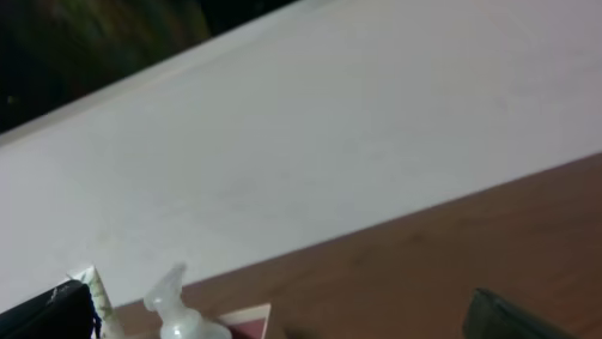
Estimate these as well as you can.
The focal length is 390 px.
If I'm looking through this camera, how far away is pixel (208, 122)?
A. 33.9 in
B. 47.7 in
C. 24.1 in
C. 24.1 in
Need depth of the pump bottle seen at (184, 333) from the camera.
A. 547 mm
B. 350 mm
B. 350 mm
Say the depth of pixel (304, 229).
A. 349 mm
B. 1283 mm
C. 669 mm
C. 669 mm
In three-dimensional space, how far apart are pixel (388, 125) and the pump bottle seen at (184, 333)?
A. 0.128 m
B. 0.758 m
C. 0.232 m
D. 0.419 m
D. 0.419 m
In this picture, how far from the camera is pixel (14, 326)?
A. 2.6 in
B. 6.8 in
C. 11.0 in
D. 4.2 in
A. 2.6 in
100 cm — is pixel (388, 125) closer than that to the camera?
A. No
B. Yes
B. Yes
